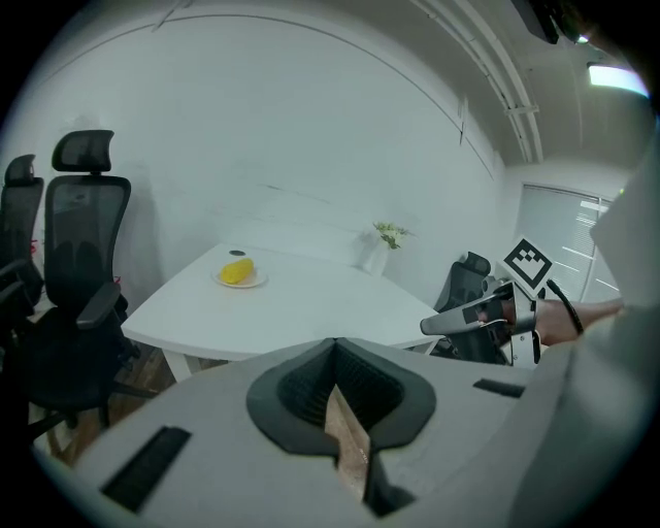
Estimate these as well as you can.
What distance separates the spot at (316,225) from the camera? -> 81.0 centimetres.
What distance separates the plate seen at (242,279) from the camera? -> 40.6 centimetres.
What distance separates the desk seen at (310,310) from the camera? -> 38.2 centimetres.
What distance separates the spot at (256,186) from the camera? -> 65.3 centimetres.
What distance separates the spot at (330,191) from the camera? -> 77.4 centimetres.
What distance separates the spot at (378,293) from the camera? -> 63.3 centimetres.
